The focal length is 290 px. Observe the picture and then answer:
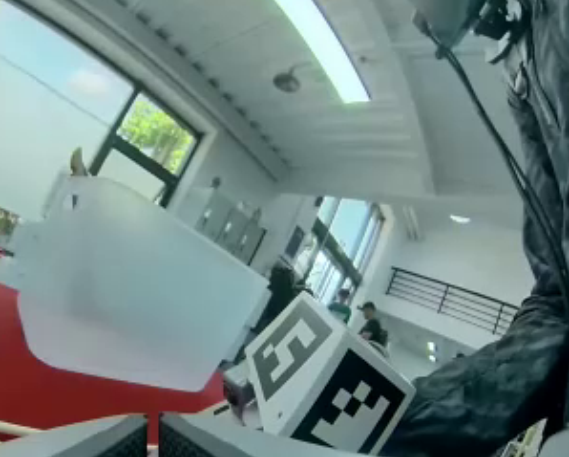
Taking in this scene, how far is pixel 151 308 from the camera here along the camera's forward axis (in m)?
0.33

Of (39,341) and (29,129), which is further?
(29,129)

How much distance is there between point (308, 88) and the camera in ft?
8.82

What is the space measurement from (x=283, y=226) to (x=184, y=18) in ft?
9.80

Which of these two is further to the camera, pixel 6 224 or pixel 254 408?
pixel 6 224

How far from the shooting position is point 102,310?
0.28 m

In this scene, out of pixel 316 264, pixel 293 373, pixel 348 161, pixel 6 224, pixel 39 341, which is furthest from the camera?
pixel 316 264

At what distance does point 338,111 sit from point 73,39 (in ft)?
8.61

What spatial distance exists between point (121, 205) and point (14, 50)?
3.04 meters

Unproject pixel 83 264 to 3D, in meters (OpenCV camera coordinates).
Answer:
(-0.213, 0.036, 0.257)

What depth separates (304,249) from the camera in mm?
4982

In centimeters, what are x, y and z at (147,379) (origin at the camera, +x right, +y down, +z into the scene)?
(-18.6, 22.4, 35.4)

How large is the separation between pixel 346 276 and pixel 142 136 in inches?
181.23

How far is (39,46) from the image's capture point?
1.85 m

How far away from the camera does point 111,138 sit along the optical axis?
2.56 meters

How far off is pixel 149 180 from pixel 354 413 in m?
3.32

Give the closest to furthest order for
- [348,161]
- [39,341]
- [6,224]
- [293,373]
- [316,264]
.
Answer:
[293,373]
[39,341]
[6,224]
[348,161]
[316,264]

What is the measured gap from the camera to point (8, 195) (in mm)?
1838

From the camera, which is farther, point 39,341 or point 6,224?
point 6,224

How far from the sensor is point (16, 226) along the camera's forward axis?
191.2cm

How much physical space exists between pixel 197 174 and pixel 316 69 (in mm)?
1607

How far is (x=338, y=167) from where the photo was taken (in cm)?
368.8

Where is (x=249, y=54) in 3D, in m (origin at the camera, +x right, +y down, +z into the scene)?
(-0.212, -1.539, 2.463)
